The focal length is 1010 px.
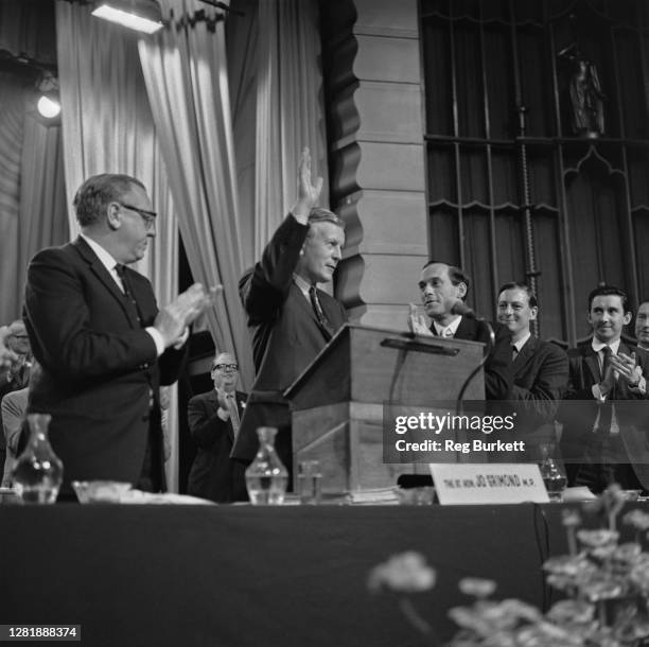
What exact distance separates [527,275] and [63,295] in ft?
14.4

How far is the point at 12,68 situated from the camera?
6.23 m

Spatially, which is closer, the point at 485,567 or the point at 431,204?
the point at 485,567

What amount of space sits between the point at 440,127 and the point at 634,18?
1.64 metres

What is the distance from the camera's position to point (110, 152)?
5.92m

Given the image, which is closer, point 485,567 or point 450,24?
point 485,567

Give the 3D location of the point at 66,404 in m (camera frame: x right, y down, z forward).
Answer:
(-0.61, 0.19, 2.41)

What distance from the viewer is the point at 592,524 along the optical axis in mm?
2344

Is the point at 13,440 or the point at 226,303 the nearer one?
the point at 13,440

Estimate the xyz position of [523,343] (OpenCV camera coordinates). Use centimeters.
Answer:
(87, 9, 445)

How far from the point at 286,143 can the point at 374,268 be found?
963mm

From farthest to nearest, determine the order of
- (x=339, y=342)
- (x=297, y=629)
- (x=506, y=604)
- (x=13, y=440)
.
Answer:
(x=13, y=440)
(x=339, y=342)
(x=297, y=629)
(x=506, y=604)

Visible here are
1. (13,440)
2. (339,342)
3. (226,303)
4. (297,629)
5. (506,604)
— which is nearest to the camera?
(506,604)

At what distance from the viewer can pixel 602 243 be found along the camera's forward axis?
6.73 metres

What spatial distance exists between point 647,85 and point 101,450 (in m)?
5.41

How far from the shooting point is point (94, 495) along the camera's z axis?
2025mm

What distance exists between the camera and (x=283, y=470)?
2203mm

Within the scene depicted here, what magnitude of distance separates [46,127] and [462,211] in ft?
8.72

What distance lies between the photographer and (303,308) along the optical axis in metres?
3.17

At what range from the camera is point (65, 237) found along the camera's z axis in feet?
20.2

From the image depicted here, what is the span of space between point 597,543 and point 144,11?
504 centimetres

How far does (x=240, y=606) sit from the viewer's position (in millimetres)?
1943

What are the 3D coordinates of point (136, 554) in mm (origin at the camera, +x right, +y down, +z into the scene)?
(-352, 432, 1896)
